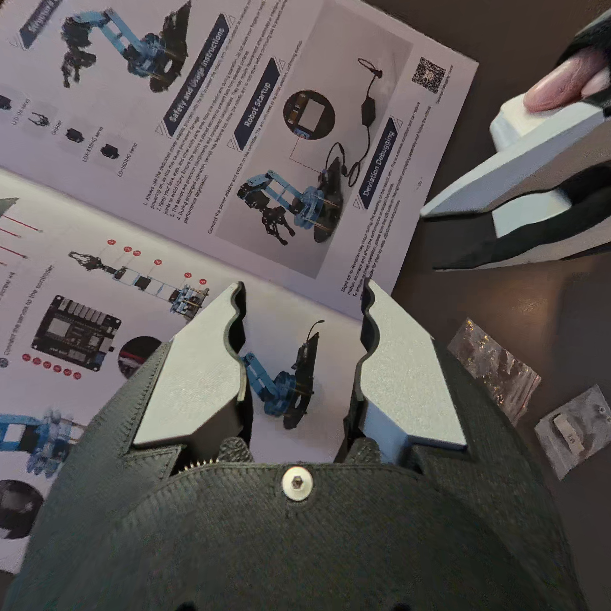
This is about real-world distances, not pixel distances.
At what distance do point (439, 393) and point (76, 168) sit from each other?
8.60 inches

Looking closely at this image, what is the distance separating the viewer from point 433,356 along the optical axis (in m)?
0.08

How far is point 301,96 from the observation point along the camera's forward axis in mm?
171

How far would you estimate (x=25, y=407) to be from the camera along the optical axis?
5.27 inches

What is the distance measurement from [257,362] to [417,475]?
10.5 centimetres

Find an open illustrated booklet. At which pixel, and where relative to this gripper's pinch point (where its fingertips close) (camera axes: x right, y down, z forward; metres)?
(231, 132), offset (-0.047, -0.097, 0.012)

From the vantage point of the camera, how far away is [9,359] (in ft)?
0.43

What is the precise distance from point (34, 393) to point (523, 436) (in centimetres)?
29.9

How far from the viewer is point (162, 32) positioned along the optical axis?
0.16 m

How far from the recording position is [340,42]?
176 mm

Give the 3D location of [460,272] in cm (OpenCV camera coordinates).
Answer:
(10.8, -2.3, 17.8)

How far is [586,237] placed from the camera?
0.13 meters

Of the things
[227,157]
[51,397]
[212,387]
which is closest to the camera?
[212,387]

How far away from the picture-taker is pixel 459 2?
7.41 inches

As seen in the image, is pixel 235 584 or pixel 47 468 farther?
pixel 47 468

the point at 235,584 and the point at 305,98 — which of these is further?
the point at 305,98

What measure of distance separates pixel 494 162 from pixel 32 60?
26.1cm

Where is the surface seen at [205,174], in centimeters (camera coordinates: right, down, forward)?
(-6.3, -8.2, 16.1)

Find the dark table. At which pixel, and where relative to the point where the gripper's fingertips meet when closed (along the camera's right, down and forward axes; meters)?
(495, 297), offset (0.135, 0.009, 0.028)
